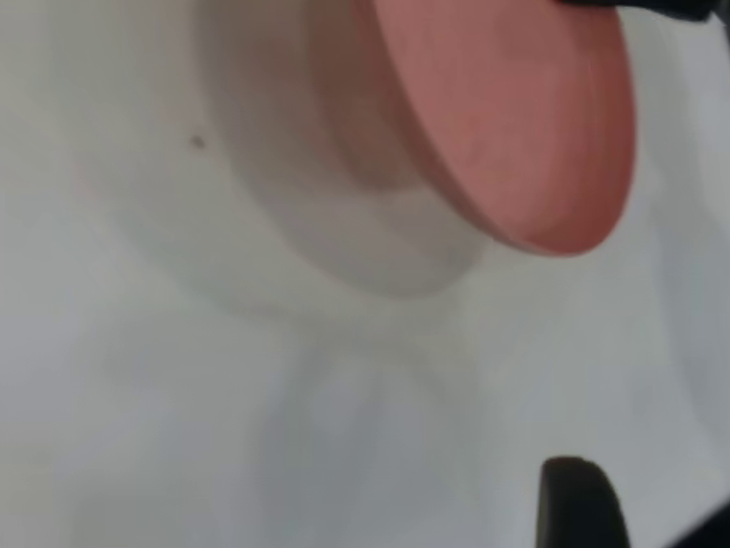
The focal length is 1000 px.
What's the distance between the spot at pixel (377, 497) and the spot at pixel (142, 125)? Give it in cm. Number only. 17.9
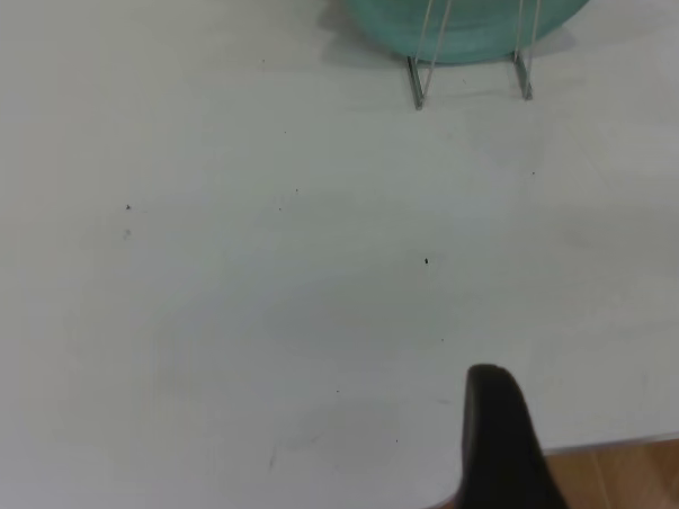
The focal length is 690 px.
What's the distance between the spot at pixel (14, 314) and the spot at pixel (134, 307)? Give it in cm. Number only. 7.9
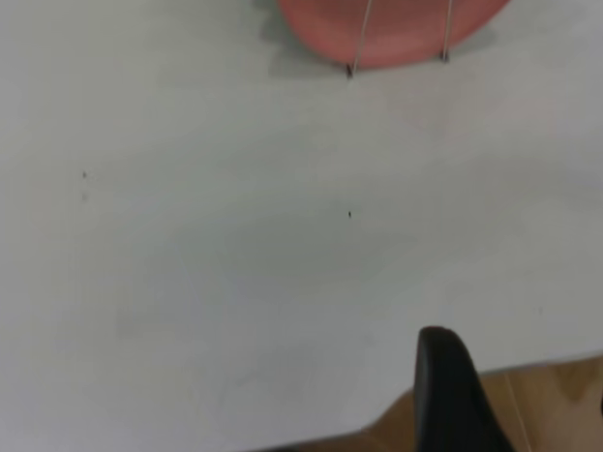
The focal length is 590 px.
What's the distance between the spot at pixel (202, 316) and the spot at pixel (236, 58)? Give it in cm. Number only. 23.4
